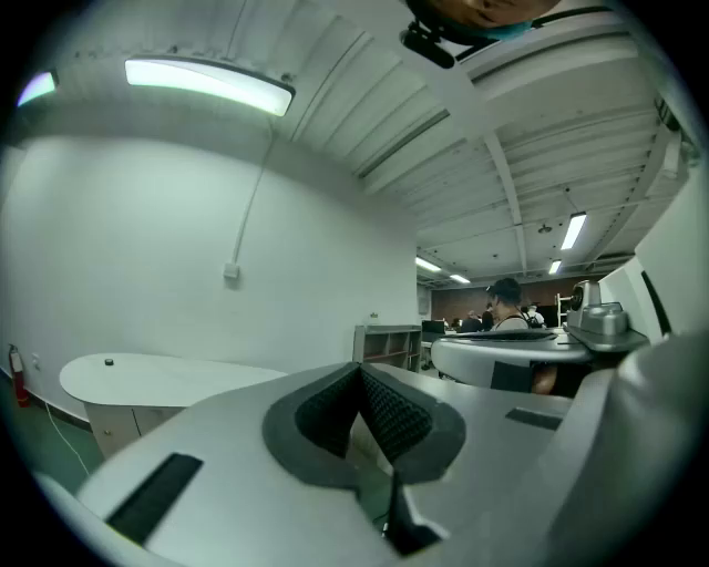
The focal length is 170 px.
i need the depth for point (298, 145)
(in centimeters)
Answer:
126.3 cm.
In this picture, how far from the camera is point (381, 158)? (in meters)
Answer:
1.435 m.
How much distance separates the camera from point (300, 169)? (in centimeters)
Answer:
127.3 cm.
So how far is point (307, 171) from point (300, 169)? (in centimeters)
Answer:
6.5 cm.
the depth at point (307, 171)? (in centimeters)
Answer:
131.4 cm.
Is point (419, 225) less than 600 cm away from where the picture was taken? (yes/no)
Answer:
Yes.
